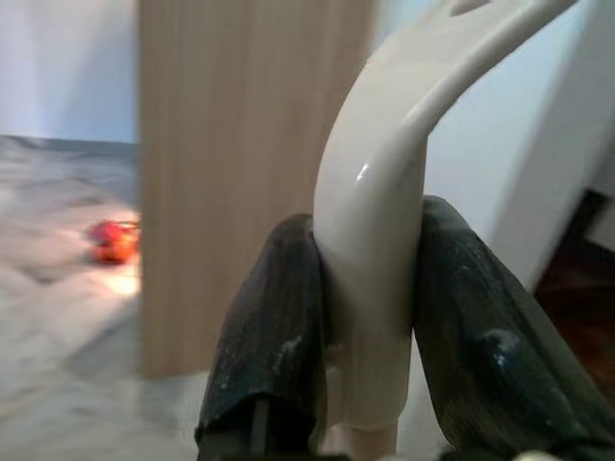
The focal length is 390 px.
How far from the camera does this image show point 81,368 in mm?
1020

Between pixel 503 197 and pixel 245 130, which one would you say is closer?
pixel 503 197

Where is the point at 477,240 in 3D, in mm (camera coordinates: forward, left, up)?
(67, -29, -3)

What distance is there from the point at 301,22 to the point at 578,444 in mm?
840

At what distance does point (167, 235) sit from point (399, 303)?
0.83 m

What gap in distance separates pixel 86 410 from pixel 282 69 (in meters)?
0.89

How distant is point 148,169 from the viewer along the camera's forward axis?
2.597 ft

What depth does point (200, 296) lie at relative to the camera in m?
0.92

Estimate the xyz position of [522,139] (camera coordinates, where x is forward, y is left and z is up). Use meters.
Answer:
(0.493, -0.273, 0.110)

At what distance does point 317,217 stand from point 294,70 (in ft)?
2.62

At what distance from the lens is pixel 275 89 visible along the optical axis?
31.65 inches

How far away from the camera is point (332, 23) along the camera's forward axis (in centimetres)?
80.2

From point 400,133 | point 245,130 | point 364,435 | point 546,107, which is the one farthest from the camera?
point 245,130

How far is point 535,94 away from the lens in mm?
473

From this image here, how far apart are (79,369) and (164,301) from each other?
13.85 inches

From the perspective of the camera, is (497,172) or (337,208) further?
(497,172)

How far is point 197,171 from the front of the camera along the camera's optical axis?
0.81 metres

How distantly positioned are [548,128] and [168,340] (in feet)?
2.94

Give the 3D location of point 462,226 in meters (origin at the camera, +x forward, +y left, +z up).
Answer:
(0.071, -0.028, 0.000)

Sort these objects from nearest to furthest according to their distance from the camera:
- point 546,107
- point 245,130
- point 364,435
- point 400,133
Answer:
point 400,133, point 364,435, point 546,107, point 245,130

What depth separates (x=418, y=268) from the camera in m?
0.07

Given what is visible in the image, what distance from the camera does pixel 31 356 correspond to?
103.2cm

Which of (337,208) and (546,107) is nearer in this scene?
(337,208)
